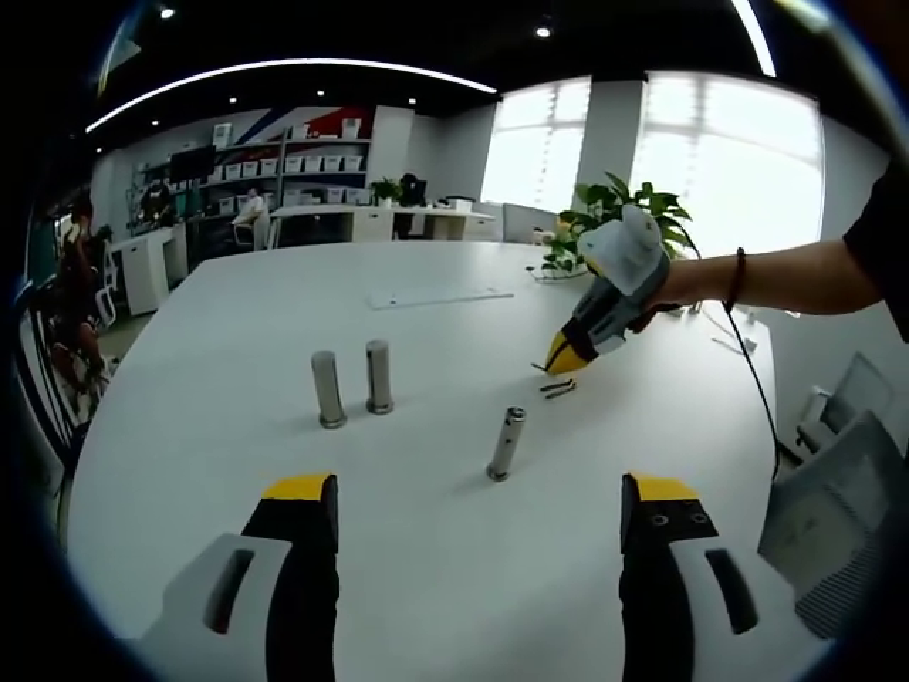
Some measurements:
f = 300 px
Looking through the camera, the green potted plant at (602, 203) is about 77.5 cm away.
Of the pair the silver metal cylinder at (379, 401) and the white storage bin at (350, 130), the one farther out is the white storage bin.
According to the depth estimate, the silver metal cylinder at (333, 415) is 22.5 cm from the camera.
